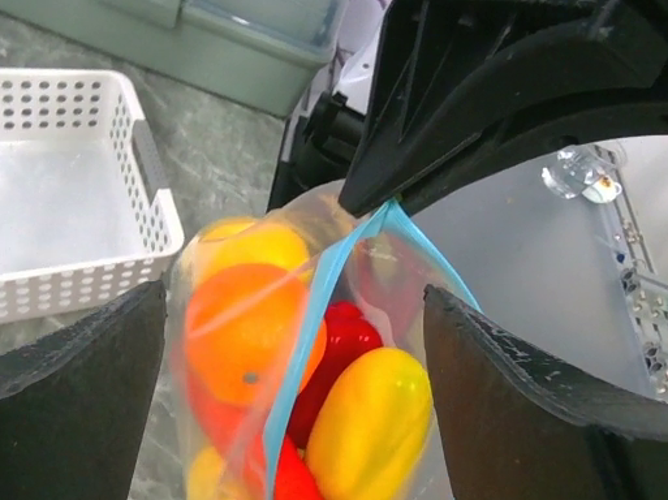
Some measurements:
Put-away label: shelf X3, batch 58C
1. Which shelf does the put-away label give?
Shelf X3
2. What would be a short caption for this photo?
Robot gripper holding a bag of colourful produce
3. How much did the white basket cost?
The photo doesn't show what the basket cost, so I can't tell.
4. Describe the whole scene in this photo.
A black gripper holds a see-through bag with light blue trim, filled with red, orange and yellow items that look like fruit and vegetables. To the left, a white basket with small holes sits on a grey marbled surface, with a grey-green container behind it. A plain grey surface and a clear plastic bottle can be seen on the right.
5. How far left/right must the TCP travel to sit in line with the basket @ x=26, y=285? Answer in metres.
left by 0.20 metres
